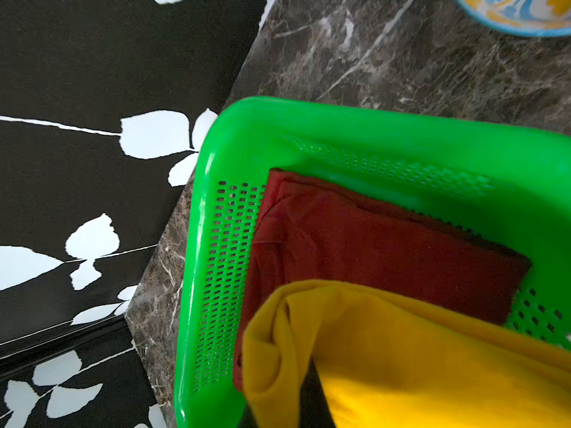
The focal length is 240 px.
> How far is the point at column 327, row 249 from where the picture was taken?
The point at column 327, row 249 sits about 23.0 cm away.
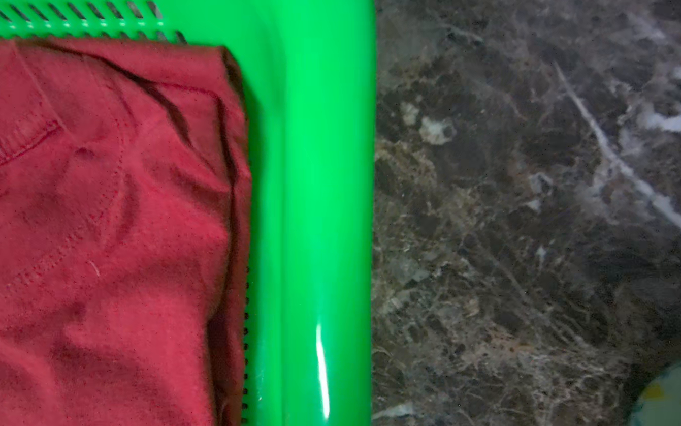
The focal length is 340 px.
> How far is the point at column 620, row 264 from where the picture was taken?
The point at column 620, row 264 sits about 16.8 cm away.
